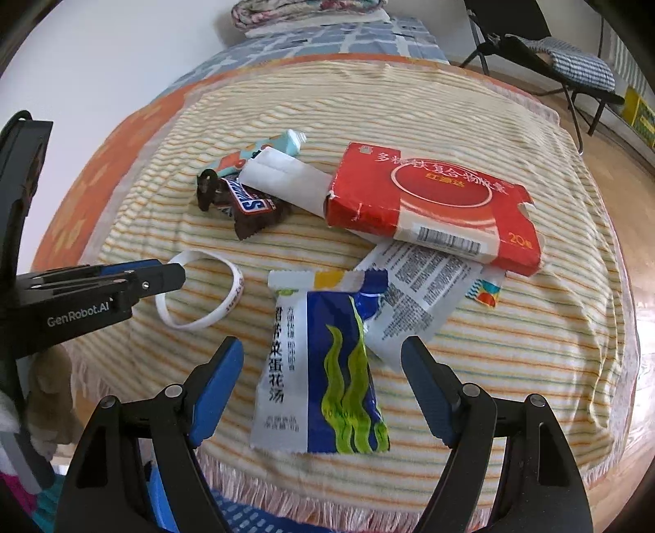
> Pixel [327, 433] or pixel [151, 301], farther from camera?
Pixel [151, 301].
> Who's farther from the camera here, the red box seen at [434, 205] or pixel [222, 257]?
Pixel [222, 257].
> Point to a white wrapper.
[287, 180]
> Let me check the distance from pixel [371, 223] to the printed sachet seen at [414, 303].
Roughly 4.9 centimeters.
